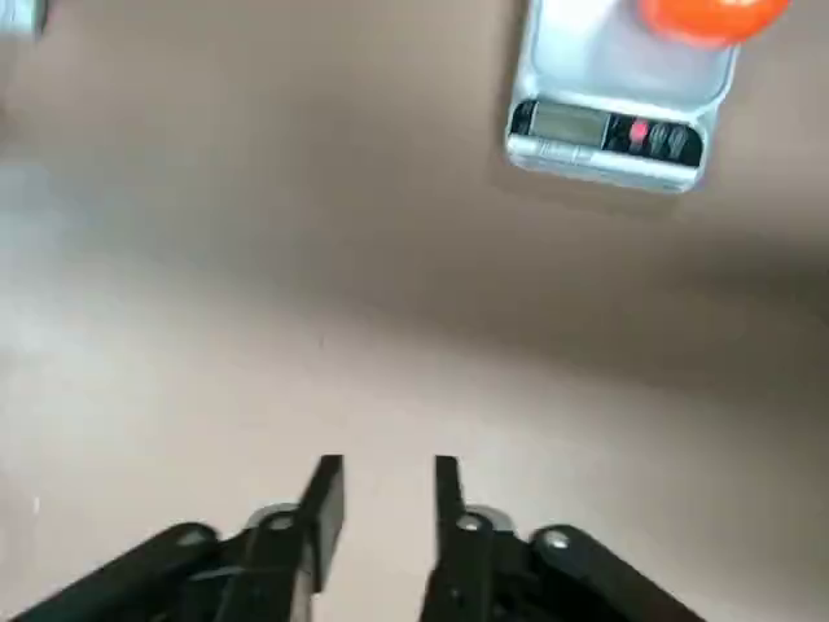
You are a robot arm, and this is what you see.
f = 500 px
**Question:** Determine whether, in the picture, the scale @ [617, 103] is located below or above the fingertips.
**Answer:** Above.

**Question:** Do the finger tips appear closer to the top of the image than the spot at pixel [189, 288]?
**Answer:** No.

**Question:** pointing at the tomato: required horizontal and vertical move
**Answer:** Right 0.181 metres, then up 0.206 metres.

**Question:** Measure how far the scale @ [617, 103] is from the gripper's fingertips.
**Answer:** Roughly 0.320 metres.

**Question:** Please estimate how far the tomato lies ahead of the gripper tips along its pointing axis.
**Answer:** Roughly 0.169 metres.

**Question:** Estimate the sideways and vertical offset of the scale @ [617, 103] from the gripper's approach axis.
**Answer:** Right 0.146 metres, then up 0.176 metres.

